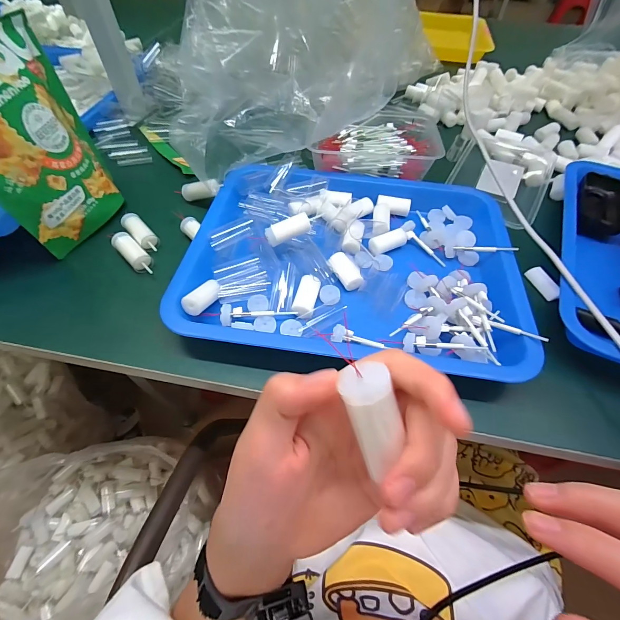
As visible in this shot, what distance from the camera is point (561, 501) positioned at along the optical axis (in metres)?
0.13

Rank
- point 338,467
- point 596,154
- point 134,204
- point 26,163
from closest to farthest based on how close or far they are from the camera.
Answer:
1. point 338,467
2. point 26,163
3. point 134,204
4. point 596,154

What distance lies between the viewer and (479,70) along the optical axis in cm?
59.3

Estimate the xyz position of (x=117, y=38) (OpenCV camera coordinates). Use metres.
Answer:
(-0.280, -0.395, 0.471)

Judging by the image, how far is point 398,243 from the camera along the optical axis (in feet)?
1.21

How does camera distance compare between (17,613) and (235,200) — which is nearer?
(235,200)

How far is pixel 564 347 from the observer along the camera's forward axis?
31.0 cm

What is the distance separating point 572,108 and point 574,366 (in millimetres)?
549

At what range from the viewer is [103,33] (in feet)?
1.51

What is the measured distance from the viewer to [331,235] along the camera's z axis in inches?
14.34

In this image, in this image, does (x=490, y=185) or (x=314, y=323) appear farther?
(x=490, y=185)

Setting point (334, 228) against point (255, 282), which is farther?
point (334, 228)

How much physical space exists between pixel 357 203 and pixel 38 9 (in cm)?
92.8

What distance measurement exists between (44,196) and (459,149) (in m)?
0.54

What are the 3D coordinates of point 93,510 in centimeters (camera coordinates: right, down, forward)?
(-37.7, 34.8, 56.4)

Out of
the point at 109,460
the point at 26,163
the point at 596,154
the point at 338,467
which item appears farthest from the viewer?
the point at 109,460

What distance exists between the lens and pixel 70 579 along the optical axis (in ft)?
1.66

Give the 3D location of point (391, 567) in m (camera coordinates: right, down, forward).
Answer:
(0.080, 0.249, 0.314)

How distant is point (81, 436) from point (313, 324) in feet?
2.30

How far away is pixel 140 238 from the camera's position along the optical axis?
1.189 feet

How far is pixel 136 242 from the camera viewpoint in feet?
1.18

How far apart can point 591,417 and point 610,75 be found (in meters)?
0.68

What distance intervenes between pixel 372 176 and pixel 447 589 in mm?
449
